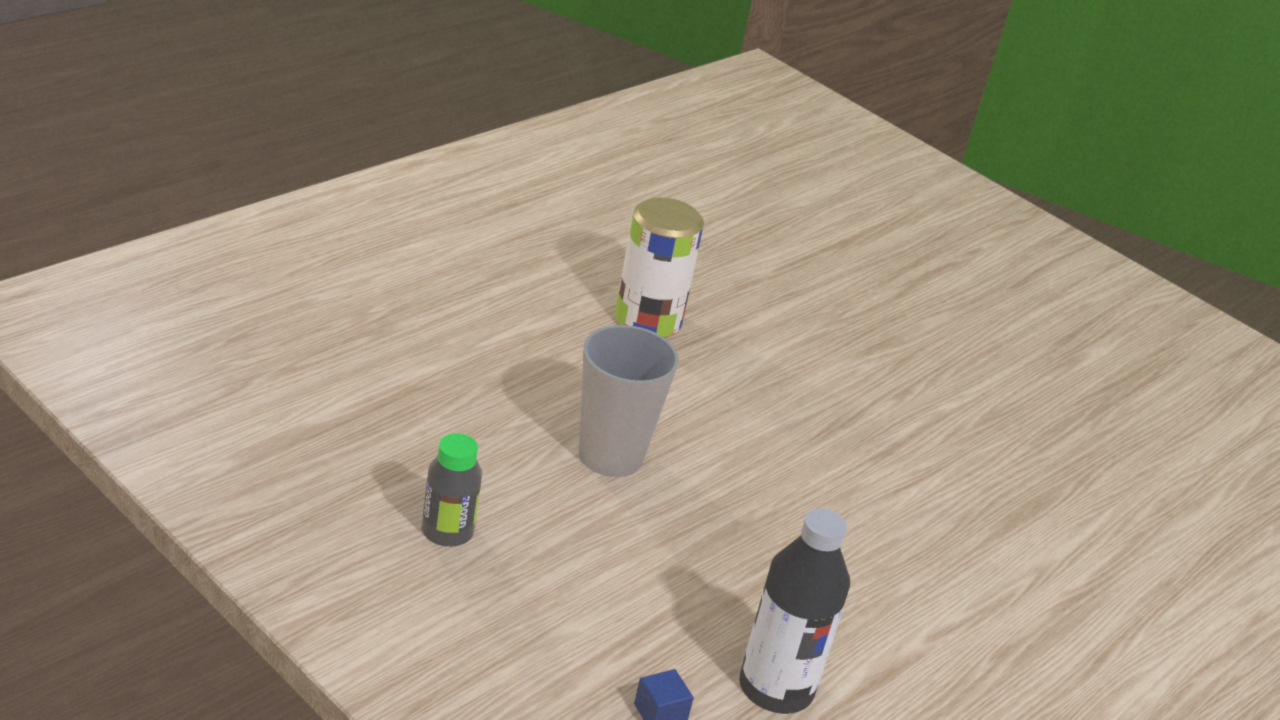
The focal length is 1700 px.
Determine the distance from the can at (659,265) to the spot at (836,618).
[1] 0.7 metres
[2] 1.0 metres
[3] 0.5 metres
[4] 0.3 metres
3
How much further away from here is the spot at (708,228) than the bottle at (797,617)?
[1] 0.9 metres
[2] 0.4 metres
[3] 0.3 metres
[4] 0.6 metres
4
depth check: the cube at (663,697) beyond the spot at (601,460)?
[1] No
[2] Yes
1
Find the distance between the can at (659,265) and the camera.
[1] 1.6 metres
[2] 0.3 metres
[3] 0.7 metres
1
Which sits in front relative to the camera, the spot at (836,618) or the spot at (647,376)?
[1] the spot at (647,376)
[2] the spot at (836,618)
2
